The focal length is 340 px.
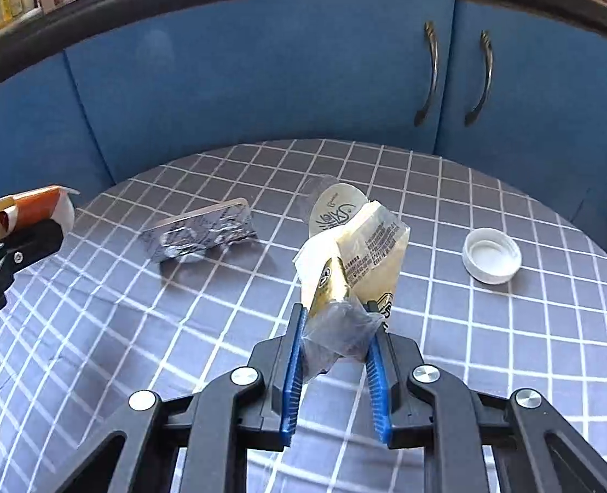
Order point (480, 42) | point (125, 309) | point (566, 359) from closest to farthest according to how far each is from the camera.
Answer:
point (566, 359), point (125, 309), point (480, 42)

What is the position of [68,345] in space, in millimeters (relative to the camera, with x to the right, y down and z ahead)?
(-159, 68, 179)

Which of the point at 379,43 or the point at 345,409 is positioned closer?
the point at 345,409

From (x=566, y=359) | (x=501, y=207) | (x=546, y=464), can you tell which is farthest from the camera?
(x=501, y=207)

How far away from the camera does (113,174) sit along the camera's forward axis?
32.2cm

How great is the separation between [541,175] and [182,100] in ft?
1.618

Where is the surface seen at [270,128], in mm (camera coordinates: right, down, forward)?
(-33, -114, 313)

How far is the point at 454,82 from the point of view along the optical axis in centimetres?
29.6

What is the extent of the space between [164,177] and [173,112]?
6.2cm

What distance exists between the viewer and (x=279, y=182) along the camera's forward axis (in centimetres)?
26.6

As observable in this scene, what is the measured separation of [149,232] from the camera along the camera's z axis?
7.62 inches

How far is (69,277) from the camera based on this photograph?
0.217 metres

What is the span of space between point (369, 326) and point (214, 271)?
0.139m

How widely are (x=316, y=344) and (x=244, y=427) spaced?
3.6 cm

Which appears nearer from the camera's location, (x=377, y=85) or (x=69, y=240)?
(x=69, y=240)

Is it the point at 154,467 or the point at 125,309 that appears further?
the point at 125,309

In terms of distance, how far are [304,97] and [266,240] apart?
0.152 meters

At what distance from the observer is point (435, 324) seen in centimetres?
17.6

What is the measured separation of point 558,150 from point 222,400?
0.525 m

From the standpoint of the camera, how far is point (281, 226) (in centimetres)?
23.6

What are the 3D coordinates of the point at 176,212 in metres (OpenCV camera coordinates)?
(-0.101, -0.026, 0.254)

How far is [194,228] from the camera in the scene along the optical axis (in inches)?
7.90

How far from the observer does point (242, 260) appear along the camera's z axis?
0.218 m
